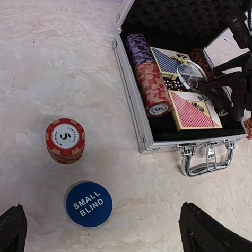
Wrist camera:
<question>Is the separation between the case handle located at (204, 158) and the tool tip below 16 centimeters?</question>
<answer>no</answer>
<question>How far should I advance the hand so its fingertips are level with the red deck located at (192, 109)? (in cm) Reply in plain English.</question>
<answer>17.3 centimeters along the approach axis.</answer>
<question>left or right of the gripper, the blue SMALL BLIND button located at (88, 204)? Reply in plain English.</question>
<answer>Pretty sure it's left.</answer>
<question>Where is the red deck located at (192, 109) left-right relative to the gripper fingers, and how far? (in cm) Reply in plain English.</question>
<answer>It's 13.6 centimeters to the right.</answer>
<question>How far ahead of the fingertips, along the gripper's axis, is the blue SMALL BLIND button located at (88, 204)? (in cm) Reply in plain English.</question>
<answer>About 6.6 centimeters, forward only.</answer>
